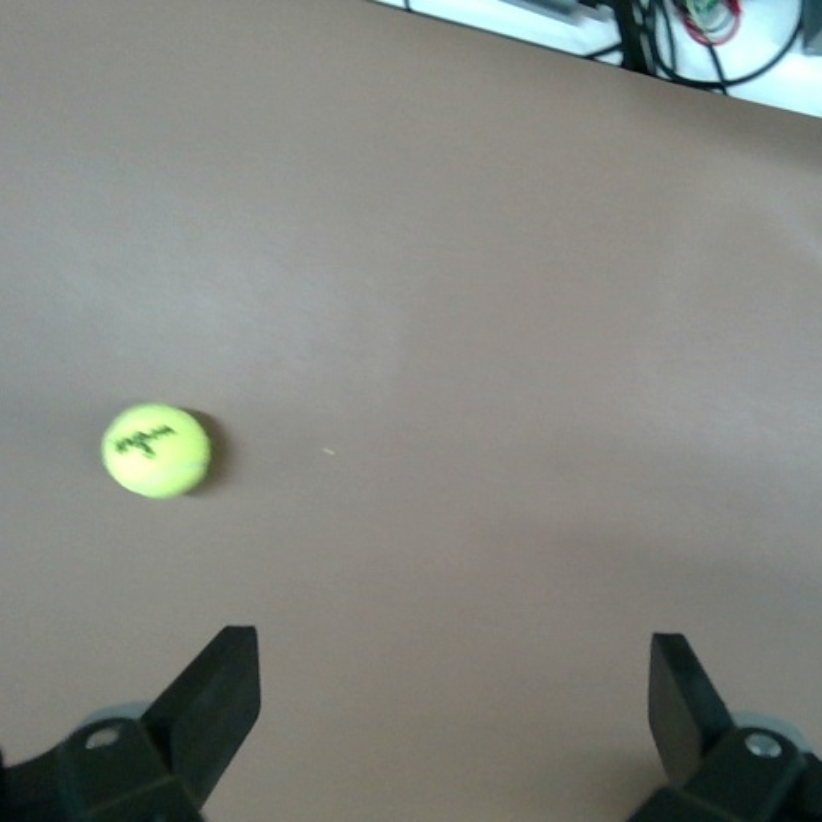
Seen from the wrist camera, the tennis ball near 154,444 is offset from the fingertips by 23.3 cm left.
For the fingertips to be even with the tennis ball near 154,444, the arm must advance 30.6 cm.
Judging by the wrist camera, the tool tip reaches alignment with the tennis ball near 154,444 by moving up.
